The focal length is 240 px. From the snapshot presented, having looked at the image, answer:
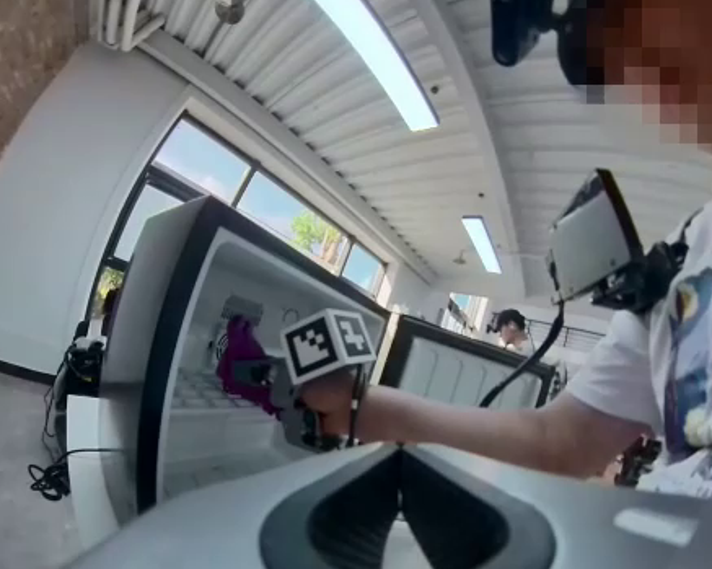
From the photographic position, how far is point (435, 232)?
3226mm

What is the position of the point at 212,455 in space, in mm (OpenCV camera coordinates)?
(-311, 335, 404)

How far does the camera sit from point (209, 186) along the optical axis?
88.53 inches

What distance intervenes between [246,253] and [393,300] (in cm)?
375.3

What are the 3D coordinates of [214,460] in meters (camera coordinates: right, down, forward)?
(-0.305, 0.341, 0.396)

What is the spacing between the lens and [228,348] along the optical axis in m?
0.327

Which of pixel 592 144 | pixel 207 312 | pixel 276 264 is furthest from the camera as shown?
pixel 592 144

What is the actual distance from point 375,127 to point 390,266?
2.382 m

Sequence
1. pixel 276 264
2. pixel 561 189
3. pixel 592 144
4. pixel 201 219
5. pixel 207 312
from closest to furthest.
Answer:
1. pixel 201 219
2. pixel 276 264
3. pixel 207 312
4. pixel 592 144
5. pixel 561 189

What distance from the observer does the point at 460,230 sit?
9.561 ft

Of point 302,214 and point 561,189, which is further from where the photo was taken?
point 302,214

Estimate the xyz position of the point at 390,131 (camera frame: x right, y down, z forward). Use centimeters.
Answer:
(24.8, -129.0, 193.1)

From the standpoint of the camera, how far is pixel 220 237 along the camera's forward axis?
0.211 m

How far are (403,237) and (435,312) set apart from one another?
4.634ft

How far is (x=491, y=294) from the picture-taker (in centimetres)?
368.4

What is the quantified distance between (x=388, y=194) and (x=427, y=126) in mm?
1511

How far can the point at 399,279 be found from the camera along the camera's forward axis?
13.099ft

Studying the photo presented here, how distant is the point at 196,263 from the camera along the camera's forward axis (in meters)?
0.197

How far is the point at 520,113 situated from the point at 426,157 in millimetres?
911

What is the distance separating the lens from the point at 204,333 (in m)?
0.392

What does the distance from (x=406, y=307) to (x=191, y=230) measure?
4079 millimetres

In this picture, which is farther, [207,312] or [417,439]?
[207,312]

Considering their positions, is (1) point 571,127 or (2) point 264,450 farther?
(1) point 571,127
